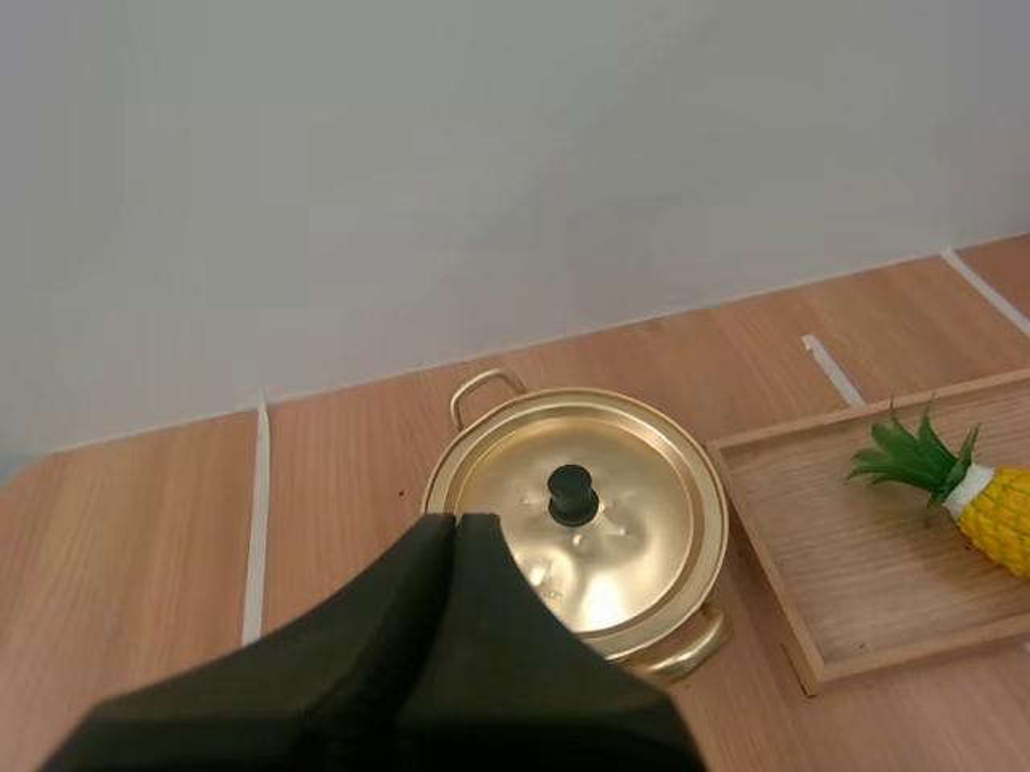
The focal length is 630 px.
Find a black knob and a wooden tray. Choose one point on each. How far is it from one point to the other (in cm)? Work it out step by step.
Black knob: at (572, 494), depth ≈ 32.5 cm
Wooden tray: at (837, 563), depth ≈ 37.9 cm
Difference across the image ≈ 17.4 cm
Depth difference = 37.9 - 32.5 = 5.4 cm
Distance = √(difference across the image² + depth difference²) = √(17.4² + 5.4²) = 18.2 cm
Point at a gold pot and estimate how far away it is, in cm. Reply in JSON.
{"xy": [575, 539], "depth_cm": 33.6}
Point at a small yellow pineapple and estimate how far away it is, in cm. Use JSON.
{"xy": [966, 491], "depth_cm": 35.2}
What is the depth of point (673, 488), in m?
0.358
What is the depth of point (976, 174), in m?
0.499
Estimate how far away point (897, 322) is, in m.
0.511
